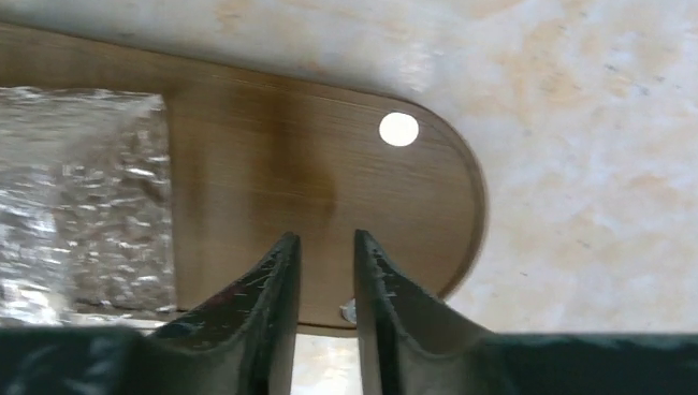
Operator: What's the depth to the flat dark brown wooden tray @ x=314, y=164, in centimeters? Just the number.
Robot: 16.8
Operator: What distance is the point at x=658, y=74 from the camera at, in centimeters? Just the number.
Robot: 20.1
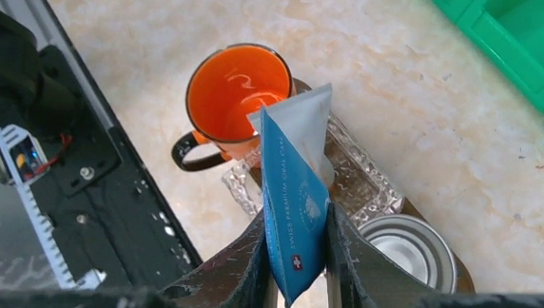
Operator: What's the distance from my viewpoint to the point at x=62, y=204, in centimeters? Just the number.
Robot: 47.0
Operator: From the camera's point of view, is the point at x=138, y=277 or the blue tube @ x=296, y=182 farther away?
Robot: point at x=138, y=277
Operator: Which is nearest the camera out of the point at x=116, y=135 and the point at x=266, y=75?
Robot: point at x=266, y=75
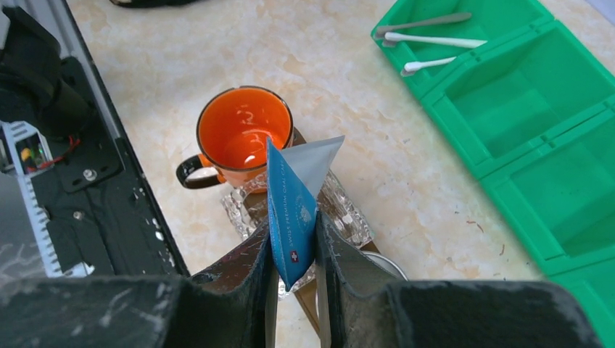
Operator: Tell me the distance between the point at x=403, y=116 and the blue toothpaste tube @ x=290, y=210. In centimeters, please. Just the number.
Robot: 34.8
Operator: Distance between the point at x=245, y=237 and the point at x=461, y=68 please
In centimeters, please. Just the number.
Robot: 30.2
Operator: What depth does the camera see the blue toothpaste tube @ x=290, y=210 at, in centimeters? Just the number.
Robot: 11.3
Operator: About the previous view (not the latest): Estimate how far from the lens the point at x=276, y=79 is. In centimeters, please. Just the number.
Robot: 36.5
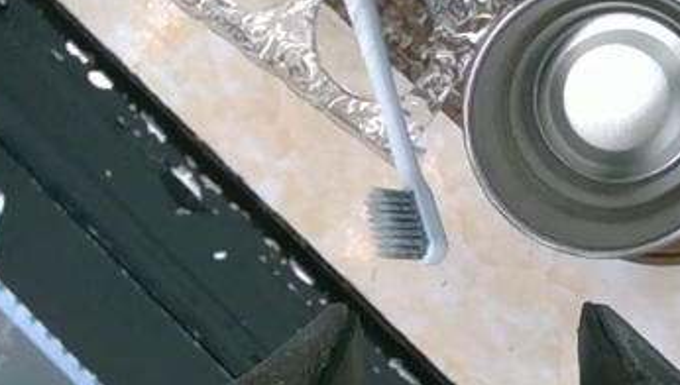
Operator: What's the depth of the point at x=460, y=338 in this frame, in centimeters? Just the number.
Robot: 36.6
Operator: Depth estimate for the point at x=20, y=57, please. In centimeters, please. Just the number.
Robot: 41.8
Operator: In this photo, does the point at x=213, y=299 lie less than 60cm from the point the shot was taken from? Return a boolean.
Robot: true
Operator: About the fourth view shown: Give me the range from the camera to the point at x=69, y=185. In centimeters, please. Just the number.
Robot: 42.0
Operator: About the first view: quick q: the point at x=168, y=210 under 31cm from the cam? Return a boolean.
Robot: true
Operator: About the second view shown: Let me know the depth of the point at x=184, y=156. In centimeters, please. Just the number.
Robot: 34.4
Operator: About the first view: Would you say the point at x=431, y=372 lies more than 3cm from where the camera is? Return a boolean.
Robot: true
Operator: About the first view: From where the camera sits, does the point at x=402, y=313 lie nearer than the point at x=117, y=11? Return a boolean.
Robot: true
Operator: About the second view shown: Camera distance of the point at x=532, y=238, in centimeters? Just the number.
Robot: 34.4
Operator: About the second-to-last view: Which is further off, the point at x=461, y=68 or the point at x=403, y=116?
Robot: point at x=403, y=116
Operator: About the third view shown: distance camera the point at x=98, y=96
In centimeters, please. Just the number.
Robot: 42.5
